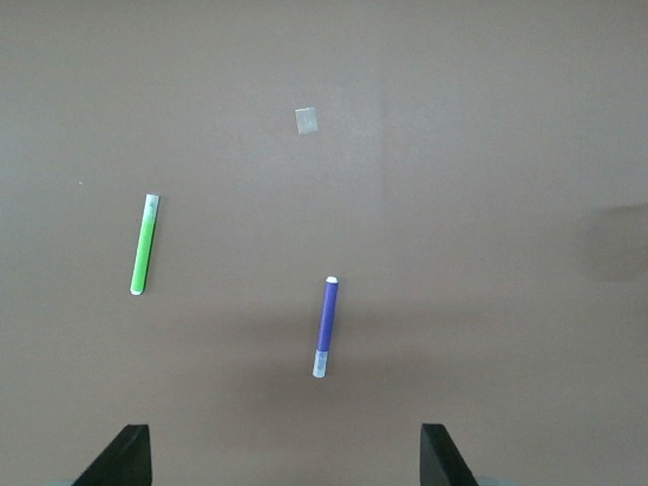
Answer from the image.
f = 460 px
Q1. The spot at pixel [77, 248] — depth? I need it in inches.
A1. 23.1

Q2. The purple pen @ [326, 326] — depth? I need it in inches.
A2. 22.5

Q3. The spot at pixel [551, 440] — depth? I need it in inches.
A3. 22.6

Q4. The green pen @ [145, 243] — depth? I need it in inches.
A4. 22.8

Q5. The spot at pixel [345, 336] — depth? I need it in inches.
A5. 22.8

Q6. The spot at pixel [458, 429] — depth? I need it in inches.
A6. 22.8

Q7. What depth would a depth sensor at the camera report for the spot at pixel [357, 43]? I need it in inches.
A7. 21.7

